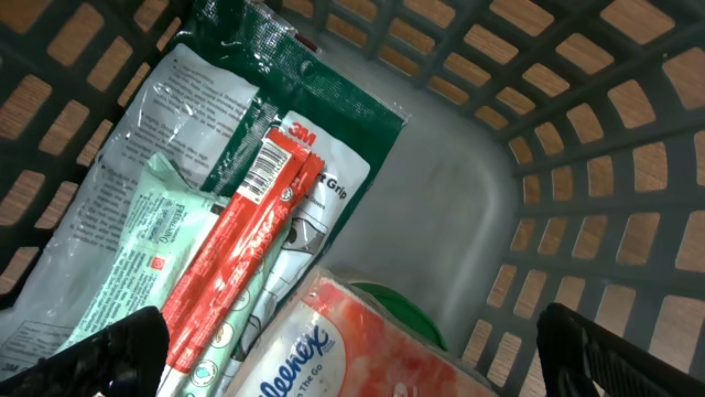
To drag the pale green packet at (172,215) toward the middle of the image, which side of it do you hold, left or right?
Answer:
right
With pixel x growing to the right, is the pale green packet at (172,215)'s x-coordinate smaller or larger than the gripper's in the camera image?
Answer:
smaller
